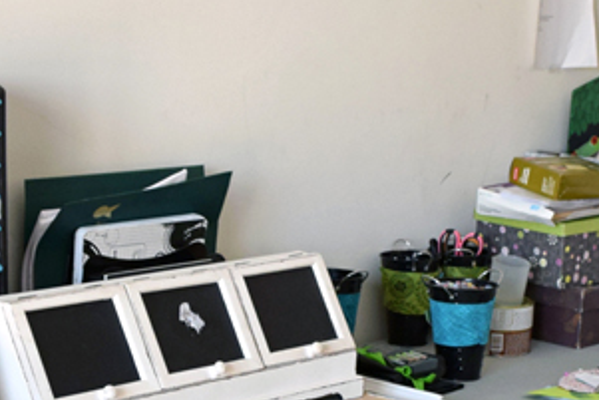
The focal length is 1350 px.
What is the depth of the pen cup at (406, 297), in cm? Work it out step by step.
Edge pixels: (406, 248), (406, 346)
True size ≈ 18.0 cm
Apparent size = 346 − 248 = 98 px
Distance = focal length × true size ÷ apparent size = 1350 × 18.0 ÷ 98 = 248.0 cm
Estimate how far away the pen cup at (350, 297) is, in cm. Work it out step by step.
Edge pixels: (330, 267), (353, 334)
True size ≈ 12.1 cm
Apparent size = √((353 − 330)² + (334 − 267)²) = 71 px
Distance = focal length × true size ÷ apparent size = 1350 × 12.1 ÷ 71 = 230.1 cm
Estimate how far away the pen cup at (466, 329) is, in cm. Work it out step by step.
Edge pixels: (462, 279), (462, 381)
True size ≈ 17.4 cm
Apparent size = 381 − 279 = 102 px
Distance = focal length × true size ÷ apparent size = 1350 × 17.4 ÷ 102 = 230.3 cm
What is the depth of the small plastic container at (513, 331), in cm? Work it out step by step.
Edge pixels: (511, 305), (511, 356)
True size ≈ 9.5 cm
Apparent size = 356 − 305 = 51 px
Distance = focal length × true size ÷ apparent size = 1350 × 9.5 ÷ 51 = 251.5 cm
